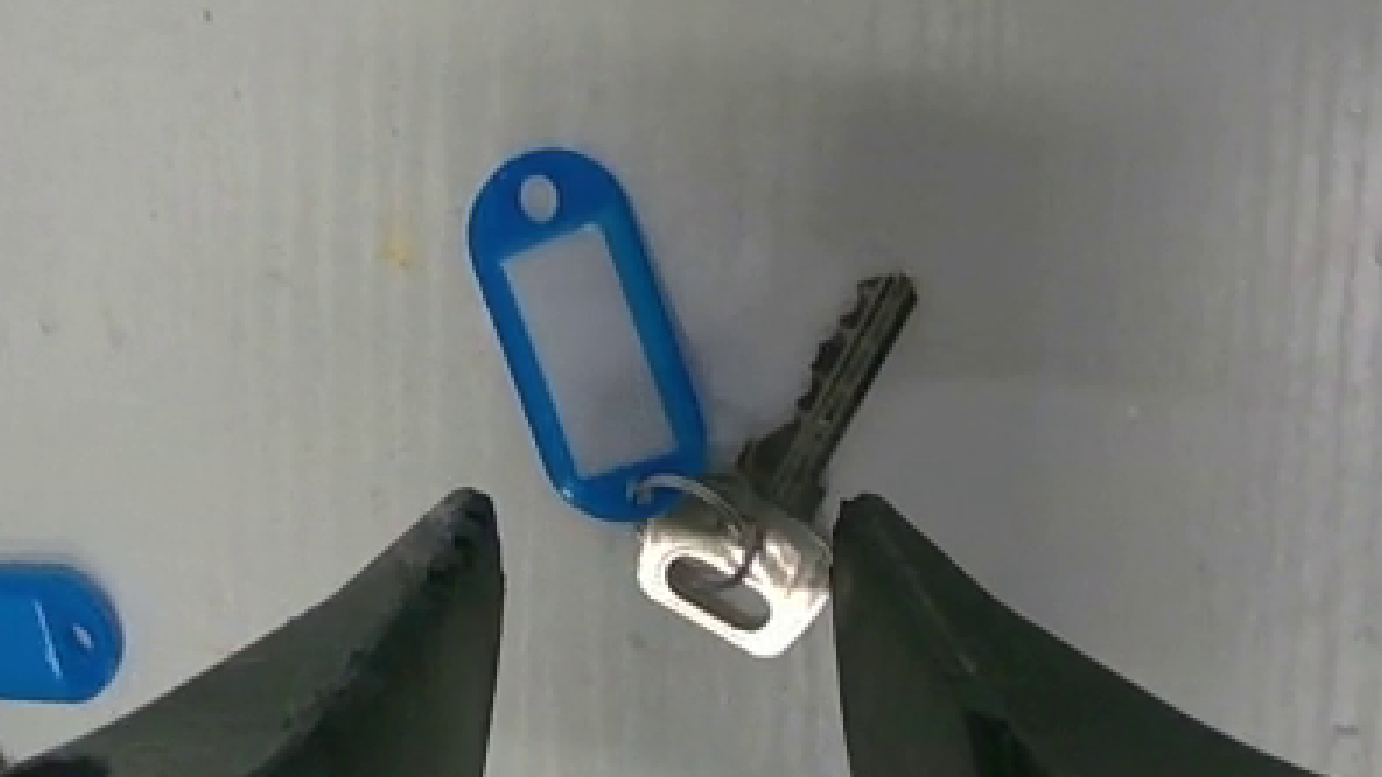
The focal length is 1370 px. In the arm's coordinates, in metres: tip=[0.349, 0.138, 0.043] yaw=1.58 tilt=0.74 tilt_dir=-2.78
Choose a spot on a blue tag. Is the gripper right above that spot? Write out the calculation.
Blue tag: at (582, 337)
Spot straight below the gripper: (729, 461)
Error right in the picture ≈ -0.020 m
Error up in the picture ≈ 0.015 m
Picture right, in the arm's axes = (cos(yaw), sin(yaw)) = (cos(1.58), sin(1.58)) = (-0.009, 1.000)
Picture up, in the arm's axes = (-sin(yaw), cos(yaw)) = (-1.000, -0.009)
Move = error right × picture right + error up × picture up = -0.020 × (-0.009, 1.000) + 0.015 × (-1.000, -0.009) = (-0.015, -0.020) m
Goal = tip + move = (0.349, 0.138) + (-0.015, -0.020) = (0.334, 0.118) m
Length of the move = √((-0.015)² + (-0.020)²) = 0.025 m
Lined up (within 0.02 m)? 0.025 ≥ 0.02, so no
